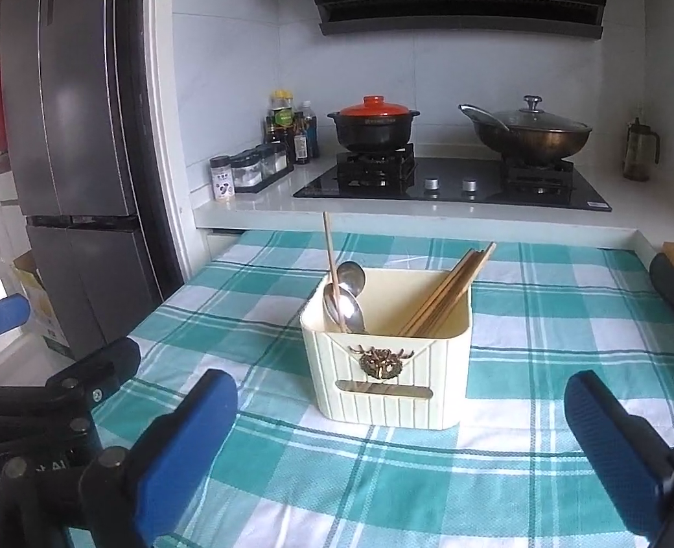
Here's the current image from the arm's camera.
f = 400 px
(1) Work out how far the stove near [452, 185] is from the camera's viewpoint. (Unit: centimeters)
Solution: 93.6 centimeters.
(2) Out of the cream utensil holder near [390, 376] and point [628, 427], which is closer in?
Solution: Point [628, 427].
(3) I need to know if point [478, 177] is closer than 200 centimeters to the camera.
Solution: Yes.
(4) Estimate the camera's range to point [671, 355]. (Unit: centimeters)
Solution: 39.3 centimeters.
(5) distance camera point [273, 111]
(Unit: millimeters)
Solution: 1223 millimeters.
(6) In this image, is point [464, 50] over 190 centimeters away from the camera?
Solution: No.
